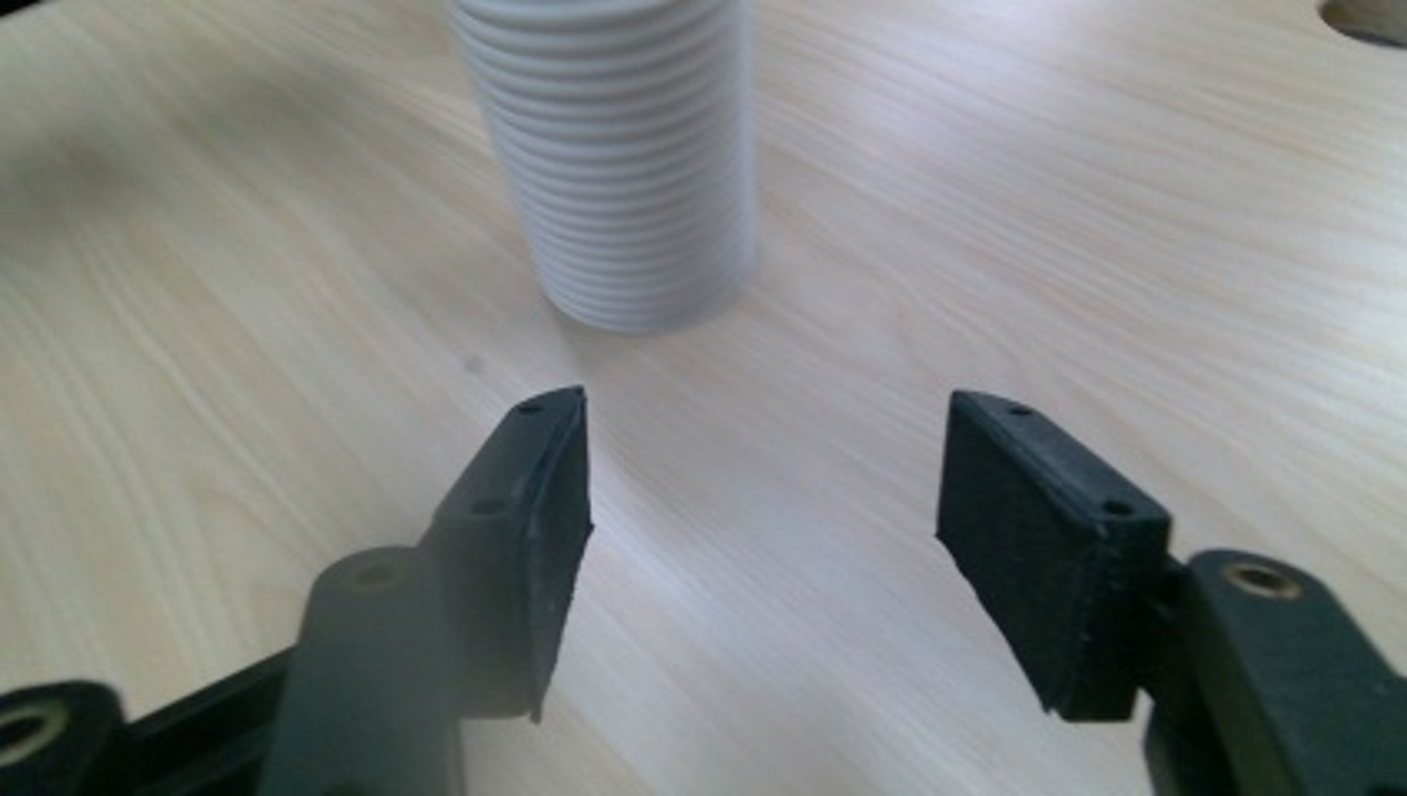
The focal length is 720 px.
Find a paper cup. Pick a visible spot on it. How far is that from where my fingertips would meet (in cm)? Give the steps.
Where the fingertips would meet: pixel (759, 439), depth ≈ 11.2 cm
Paper cup: pixel (612, 77), depth ≈ 15.5 cm
Forward = object depth - fingertip depth = 15.5 - 11.2 = 4.3 cm
Right of the fingertips ≈ -2.8 cm
Down from the fingertips ≈ -7.5 cm
Total distance = √(forward² + right² + down²) = √(4.3² + (-2.8)² + (-7.5)²) = 9.1 cm
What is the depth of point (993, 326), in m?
0.22
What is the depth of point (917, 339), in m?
0.22
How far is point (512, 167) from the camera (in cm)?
19.0
